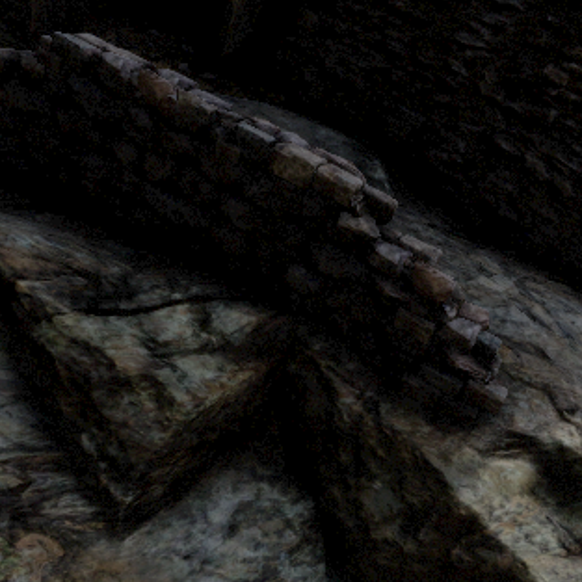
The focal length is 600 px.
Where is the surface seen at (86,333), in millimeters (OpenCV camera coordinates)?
(-836, 198, 2705)

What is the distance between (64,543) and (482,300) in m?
2.94

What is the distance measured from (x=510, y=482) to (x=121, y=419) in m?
1.84

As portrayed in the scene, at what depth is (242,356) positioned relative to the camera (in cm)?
300

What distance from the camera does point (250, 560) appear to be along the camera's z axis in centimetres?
283

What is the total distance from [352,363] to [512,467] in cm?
98

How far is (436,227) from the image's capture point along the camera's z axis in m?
5.18

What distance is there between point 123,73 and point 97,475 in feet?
6.40

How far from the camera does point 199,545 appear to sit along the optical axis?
2.73 metres

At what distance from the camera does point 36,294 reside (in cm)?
274

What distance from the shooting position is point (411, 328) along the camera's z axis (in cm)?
292

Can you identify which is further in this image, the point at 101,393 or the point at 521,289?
the point at 521,289

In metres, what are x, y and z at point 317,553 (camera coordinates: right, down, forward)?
(0.15, 1.36, 3.00)

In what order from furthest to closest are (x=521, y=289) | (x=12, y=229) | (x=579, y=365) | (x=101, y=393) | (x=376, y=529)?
(x=521, y=289)
(x=579, y=365)
(x=12, y=229)
(x=376, y=529)
(x=101, y=393)

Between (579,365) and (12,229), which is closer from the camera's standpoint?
(12,229)

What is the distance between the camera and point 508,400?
3.12 meters

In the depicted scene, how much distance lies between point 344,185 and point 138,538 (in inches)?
71.3

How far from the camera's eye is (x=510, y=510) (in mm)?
2702

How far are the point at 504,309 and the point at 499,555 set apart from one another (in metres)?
1.96

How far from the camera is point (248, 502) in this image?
2.99 metres

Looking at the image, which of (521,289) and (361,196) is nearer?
(361,196)

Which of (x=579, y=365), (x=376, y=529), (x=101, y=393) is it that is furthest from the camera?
(x=579, y=365)

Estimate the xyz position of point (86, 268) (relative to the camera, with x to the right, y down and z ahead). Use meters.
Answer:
(-0.95, -0.09, 3.10)
